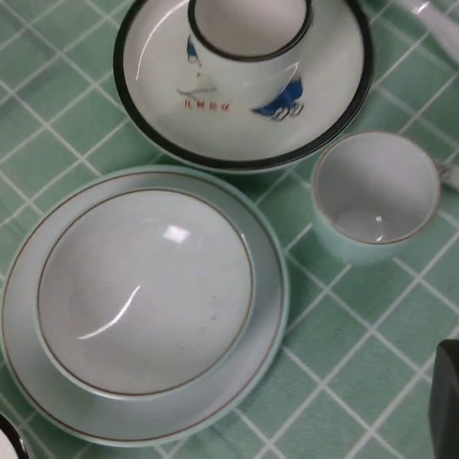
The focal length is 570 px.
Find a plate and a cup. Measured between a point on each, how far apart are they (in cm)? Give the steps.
Plate: pixel (151, 421), depth ≈ 34.4 cm
Cup: pixel (247, 30), depth ≈ 37.2 cm
Gap across the image ≈ 25.0 cm
Depth gap = 37.2 - 34.4 = 2.8 cm
Straight-line distance = sqrt(gap across the image^2 + depth gap^2) = sqrt(25.0^2 + 2.8^2) = 25.2 cm
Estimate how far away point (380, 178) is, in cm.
37.7
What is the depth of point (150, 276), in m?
0.378
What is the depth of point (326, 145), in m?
0.423
